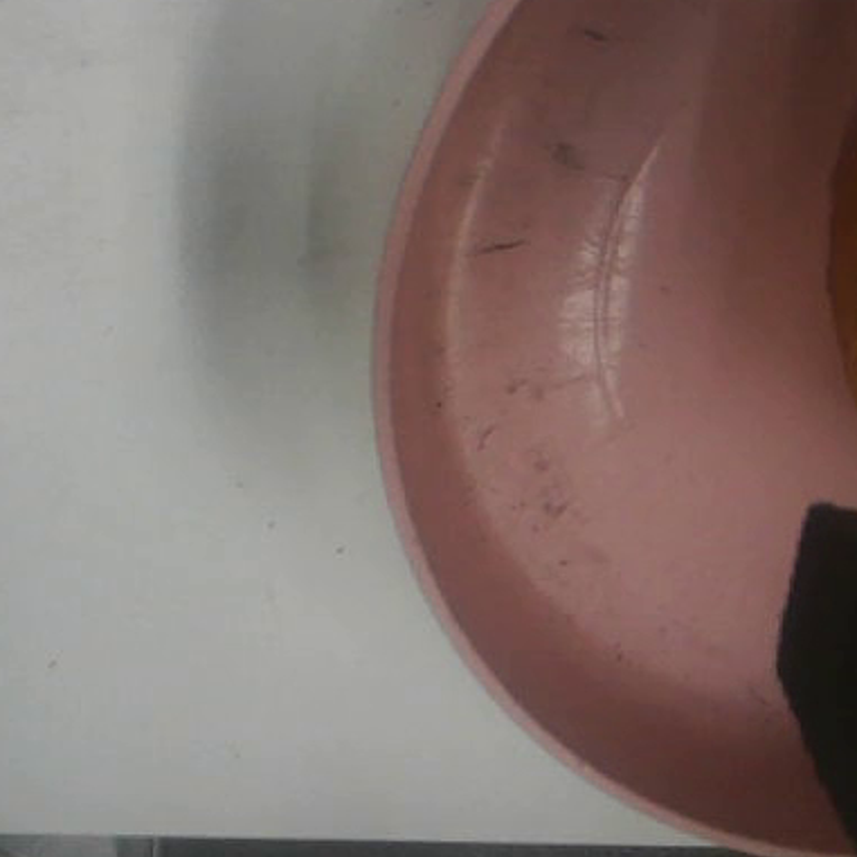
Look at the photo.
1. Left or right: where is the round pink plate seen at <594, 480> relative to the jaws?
Right
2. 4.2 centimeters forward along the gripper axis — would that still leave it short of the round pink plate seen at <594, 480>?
Yes
